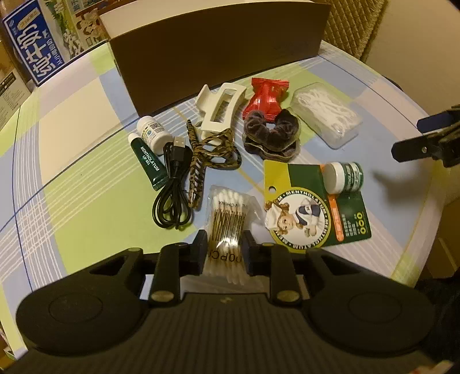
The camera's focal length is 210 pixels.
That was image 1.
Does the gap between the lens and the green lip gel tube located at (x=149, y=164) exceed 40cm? nope
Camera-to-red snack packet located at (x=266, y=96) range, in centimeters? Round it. around 24cm
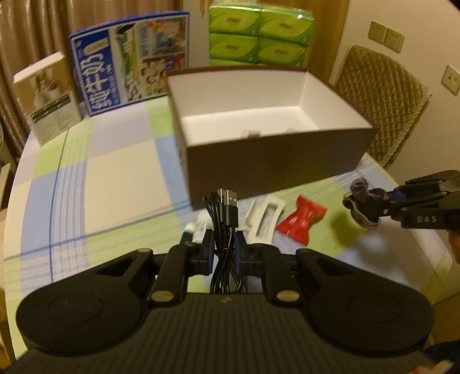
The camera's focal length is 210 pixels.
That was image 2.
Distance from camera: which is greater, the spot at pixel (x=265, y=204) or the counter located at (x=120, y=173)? the counter located at (x=120, y=173)
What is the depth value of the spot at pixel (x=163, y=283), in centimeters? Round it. around 7cm
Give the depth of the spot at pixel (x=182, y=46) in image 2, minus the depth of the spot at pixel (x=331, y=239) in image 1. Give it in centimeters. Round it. 26cm
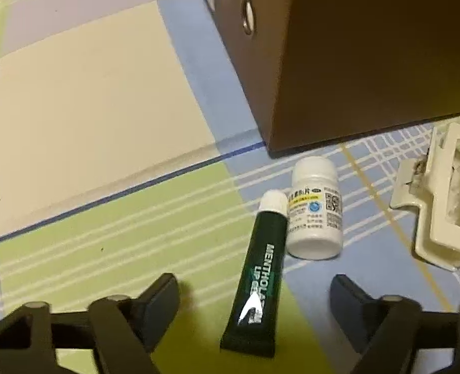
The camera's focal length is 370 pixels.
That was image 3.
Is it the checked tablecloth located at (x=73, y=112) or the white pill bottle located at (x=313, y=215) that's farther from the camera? the checked tablecloth
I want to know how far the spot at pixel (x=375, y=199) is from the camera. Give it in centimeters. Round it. around 20cm
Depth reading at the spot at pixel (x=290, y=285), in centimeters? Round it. around 18cm
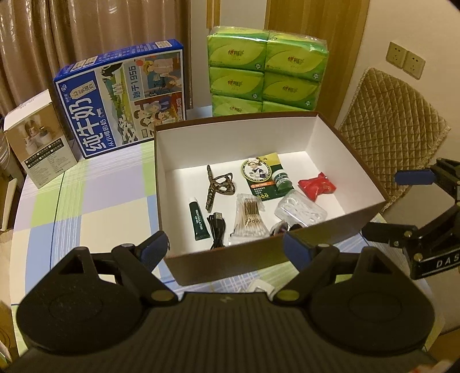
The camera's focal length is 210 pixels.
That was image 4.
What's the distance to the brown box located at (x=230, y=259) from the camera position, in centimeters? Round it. around 24cm
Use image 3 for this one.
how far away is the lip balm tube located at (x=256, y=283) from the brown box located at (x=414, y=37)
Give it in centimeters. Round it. around 14cm
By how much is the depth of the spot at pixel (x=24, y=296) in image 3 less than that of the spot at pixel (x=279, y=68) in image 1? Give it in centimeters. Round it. 14cm
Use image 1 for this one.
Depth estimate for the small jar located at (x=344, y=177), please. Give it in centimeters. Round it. around 18cm
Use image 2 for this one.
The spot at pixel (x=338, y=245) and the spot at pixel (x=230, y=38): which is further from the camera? the spot at pixel (x=230, y=38)
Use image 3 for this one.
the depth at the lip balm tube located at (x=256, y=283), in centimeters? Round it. around 17cm
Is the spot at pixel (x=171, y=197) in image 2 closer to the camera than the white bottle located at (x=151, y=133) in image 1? nope
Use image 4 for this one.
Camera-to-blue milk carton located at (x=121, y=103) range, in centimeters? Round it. around 40cm
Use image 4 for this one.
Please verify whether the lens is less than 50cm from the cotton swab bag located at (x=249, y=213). yep
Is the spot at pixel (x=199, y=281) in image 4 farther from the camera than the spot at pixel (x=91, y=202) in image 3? yep
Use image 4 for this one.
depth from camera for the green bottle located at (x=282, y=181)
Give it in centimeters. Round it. around 40cm
